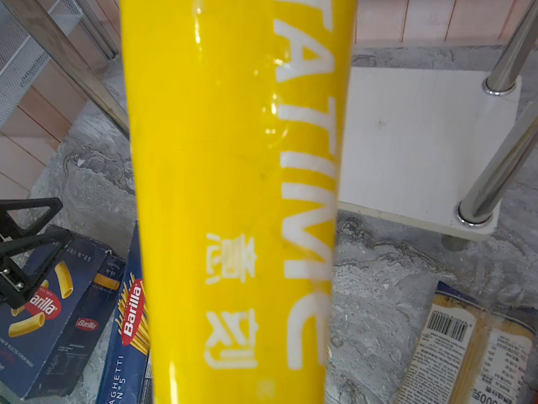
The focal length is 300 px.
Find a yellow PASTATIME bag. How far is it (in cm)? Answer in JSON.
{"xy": [239, 40], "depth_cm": 5.5}
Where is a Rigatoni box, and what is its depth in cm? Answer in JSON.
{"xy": [34, 344], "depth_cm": 39.6}
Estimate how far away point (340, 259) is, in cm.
38.4
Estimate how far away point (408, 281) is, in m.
0.349
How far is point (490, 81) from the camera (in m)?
0.338
